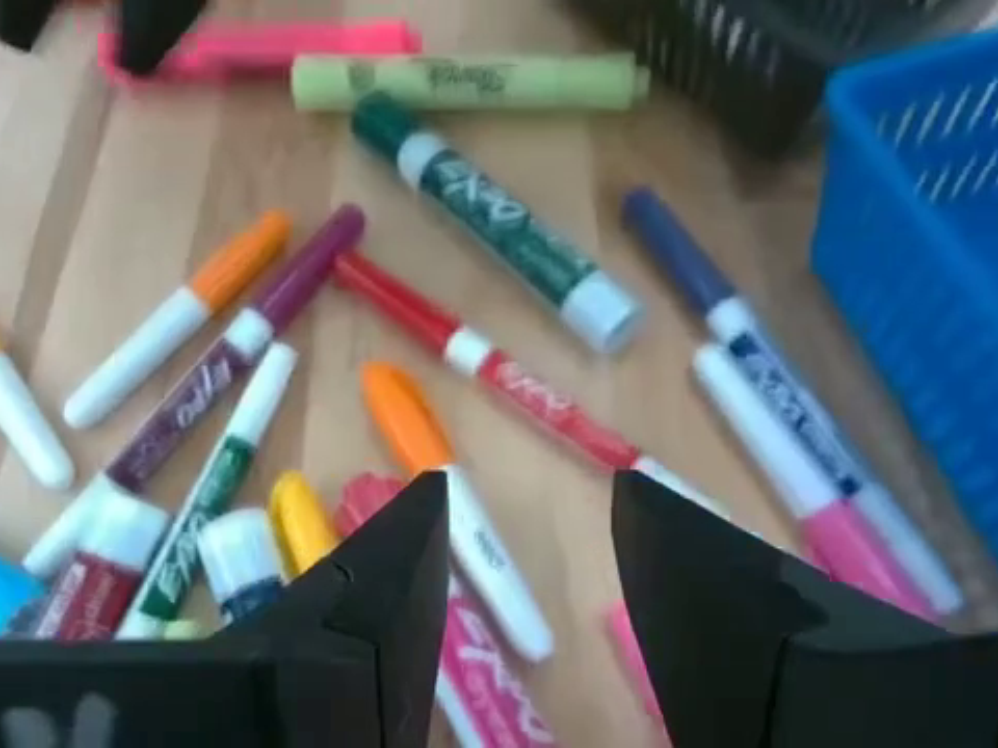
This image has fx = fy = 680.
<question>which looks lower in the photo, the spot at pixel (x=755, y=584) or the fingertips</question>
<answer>the spot at pixel (x=755, y=584)</answer>
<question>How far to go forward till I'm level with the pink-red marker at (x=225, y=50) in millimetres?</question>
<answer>175</answer>
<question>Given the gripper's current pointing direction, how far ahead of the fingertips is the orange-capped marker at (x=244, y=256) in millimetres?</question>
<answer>114</answer>
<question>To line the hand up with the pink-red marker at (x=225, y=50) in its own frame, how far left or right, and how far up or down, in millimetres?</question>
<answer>99 to the left; 82 up</answer>
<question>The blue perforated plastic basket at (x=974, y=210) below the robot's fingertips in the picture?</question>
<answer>no</answer>
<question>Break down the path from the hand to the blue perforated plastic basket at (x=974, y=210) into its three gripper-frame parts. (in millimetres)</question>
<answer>139 to the right; 33 up; 108 forward</answer>
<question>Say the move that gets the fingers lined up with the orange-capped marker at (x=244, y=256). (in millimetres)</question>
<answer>80 to the left; 18 up</answer>
